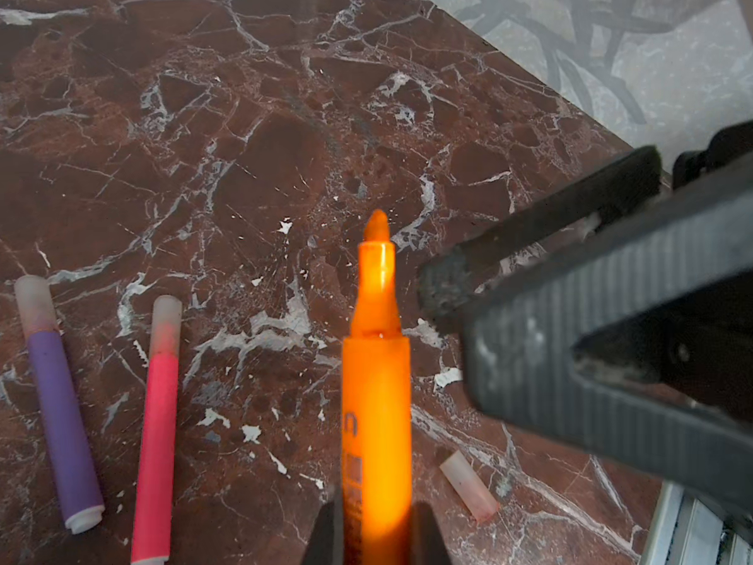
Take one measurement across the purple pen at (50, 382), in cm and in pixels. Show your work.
True span ≈ 13.4 cm
Endpoints: (24, 276), (87, 529)
Span in pixels = √((87 - 24)² + (529 - 276)²) = 261 px
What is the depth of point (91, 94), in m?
0.336
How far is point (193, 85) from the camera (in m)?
0.371
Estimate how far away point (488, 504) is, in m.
0.243
